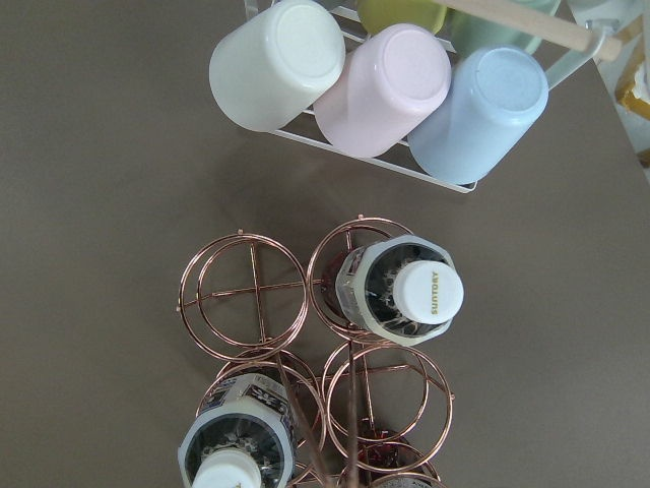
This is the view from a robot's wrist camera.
Length of the straight line joining the spot at (202,277) and the spot at (14,470)? Use cm. Digits only.
23.0
How far does the spot at (202,277) lie from the point of view of this shot? Use cm. Digits only.
42.3
Can you tell how far the spot at (341,373) is from the camera? Use cm. Digits only.
41.0
So how far away from us is the spot at (480,115) in this picture? Use cm. Digits only.
28.7
Along the viewing direction, how far away is the spot at (14,470)? Use cm. Digits only.
40.5
Give me the depth of the spot at (627,67). Use cm. Digits only.
47.6
camera to the spot at (446,140) longer than camera to the spot at (576,341)? (Y/N)
N
